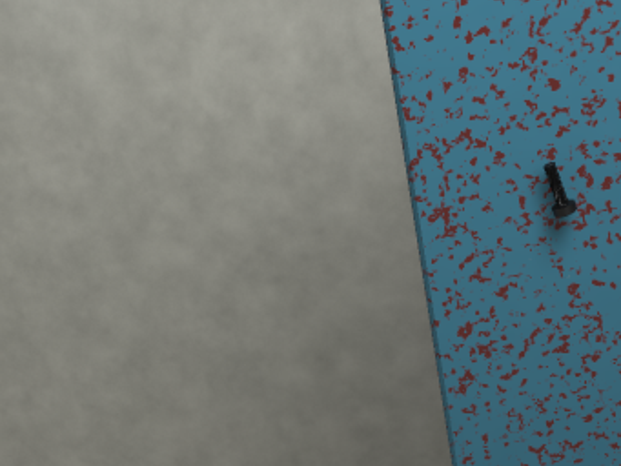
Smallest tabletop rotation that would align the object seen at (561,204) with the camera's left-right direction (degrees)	65
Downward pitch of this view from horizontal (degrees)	73
